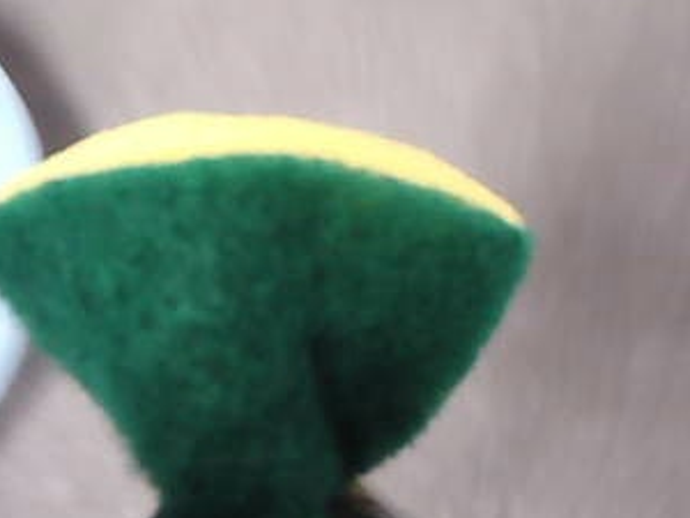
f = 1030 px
> What's the depth to the spot at pixel (180, 104) (centimetres)? No need to be exact.
33
> Work out how far the spot at pixel (208, 293) is from the camera's viewpoint. Answer in centimetres. No need to be exact.
9
> Is it the case that the spot at pixel (330, 295) lies farther from the camera than the spot at pixel (631, 362)? Return a boolean.
False
> depth from camera for the spot at pixel (684, 286)
Answer in centimetres. No need to be exact.
32
